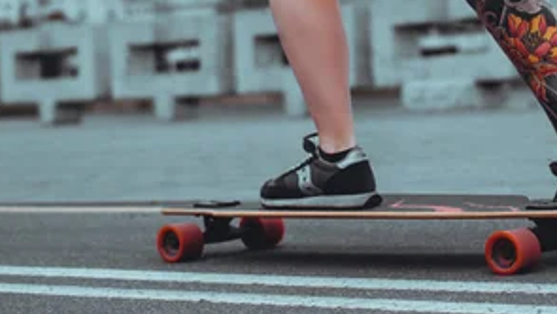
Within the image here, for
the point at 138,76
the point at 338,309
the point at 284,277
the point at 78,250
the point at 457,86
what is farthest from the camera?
the point at 138,76

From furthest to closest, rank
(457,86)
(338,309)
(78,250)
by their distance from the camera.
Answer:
(457,86) → (78,250) → (338,309)

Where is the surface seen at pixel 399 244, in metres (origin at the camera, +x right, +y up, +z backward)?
(0.36, -0.27, -4.42)

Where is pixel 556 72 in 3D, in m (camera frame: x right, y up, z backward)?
(0.75, 0.23, -3.94)

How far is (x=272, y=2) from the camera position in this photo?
14.0 feet

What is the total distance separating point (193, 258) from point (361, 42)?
13176 mm

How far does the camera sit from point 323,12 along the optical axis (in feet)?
13.9

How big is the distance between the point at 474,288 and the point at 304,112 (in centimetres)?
1420

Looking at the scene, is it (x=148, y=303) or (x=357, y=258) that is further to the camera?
(x=357, y=258)

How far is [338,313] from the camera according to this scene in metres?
3.19

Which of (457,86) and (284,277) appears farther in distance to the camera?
(457,86)

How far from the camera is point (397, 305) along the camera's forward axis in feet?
10.6

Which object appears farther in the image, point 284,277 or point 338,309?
point 284,277

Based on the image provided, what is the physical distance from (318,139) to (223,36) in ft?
47.3

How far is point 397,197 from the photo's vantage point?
4288mm

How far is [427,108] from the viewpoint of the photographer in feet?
53.1

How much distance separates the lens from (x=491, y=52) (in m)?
16.1

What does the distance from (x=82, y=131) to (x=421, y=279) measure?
12.7m

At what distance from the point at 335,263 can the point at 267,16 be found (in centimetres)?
1382

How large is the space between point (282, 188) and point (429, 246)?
0.47 meters

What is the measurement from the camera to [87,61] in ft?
64.3

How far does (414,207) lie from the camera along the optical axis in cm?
398

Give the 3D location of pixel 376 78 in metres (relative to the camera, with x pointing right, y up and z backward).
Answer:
(1.14, 0.91, -17.06)
